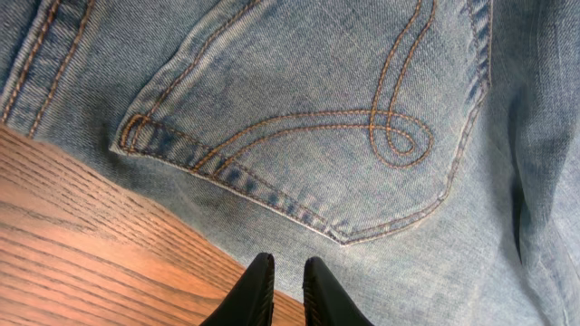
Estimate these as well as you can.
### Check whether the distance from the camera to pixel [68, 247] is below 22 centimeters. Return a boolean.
true

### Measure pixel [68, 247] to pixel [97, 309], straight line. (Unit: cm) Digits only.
4.5

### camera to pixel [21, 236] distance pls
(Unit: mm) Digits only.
139

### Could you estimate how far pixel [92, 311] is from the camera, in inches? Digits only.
6.6

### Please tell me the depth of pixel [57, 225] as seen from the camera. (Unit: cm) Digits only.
14.1

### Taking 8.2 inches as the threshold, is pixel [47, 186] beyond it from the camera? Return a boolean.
false

